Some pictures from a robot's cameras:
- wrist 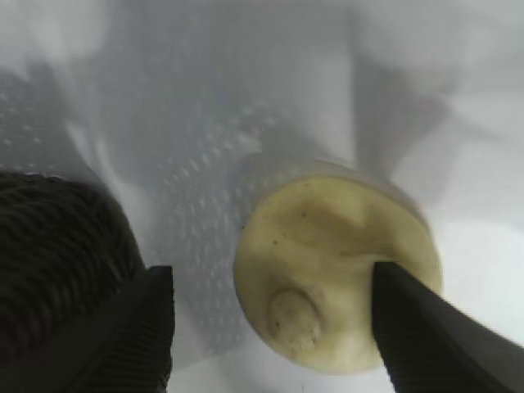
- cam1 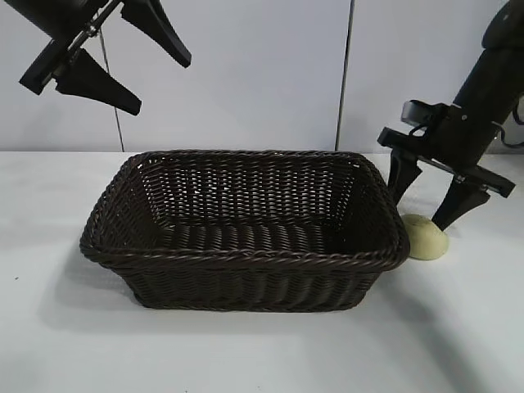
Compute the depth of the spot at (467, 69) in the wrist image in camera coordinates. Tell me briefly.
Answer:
Roughly 117 mm from the viewpoint.
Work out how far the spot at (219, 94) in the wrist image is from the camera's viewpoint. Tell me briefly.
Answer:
Approximately 146 mm.
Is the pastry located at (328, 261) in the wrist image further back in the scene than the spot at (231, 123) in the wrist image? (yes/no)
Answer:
No.
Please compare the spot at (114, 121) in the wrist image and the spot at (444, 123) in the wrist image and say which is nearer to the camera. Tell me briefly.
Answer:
Going with the spot at (444, 123) in the wrist image.
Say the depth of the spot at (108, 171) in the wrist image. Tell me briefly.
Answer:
Somewhere near 178 mm.
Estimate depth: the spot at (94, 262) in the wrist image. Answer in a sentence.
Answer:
Its depth is about 156 mm.
